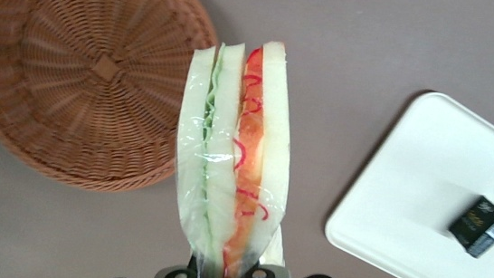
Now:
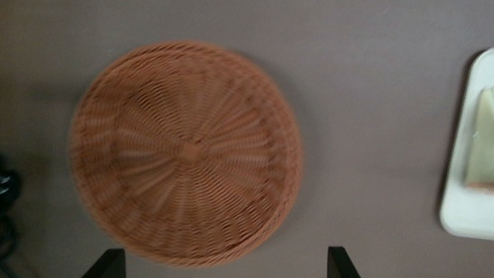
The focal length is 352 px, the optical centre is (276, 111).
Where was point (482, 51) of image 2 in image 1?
[430, 91]
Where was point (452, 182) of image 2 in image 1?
[348, 200]
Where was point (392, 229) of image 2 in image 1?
hidden
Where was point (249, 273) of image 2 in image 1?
[126, 208]
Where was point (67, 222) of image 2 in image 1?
out of view
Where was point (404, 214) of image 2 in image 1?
[295, 209]
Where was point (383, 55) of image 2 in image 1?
[338, 54]
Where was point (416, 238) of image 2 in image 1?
[296, 234]
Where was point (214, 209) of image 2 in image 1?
[112, 135]
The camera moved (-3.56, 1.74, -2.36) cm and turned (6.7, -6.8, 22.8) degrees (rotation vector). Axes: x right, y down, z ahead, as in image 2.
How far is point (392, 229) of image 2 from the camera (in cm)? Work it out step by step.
Same point in image 1: hidden, so can't triangulate
Estimated depth ≈ 51.2 cm
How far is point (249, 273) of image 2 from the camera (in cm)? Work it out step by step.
Same point in image 1: (126, 208)
Lens distortion: small
Corrected for the turn = (126, 208) rotated by (-6.7, 6.8, -22.8) degrees = (223, 293)
Disparity in x = 223 - 249 = -26 px
Pixels from centre = 223 - 276 = -53 px
Depth = (focal length × move right - pixels from centre × move ahead) / disparity = (352 × (-3.56) - (-53) × (-2.36)) / (-26) = (-1253.12 - 125.08) / (-26) = -1378.2 / (-26) = 53.0 cm
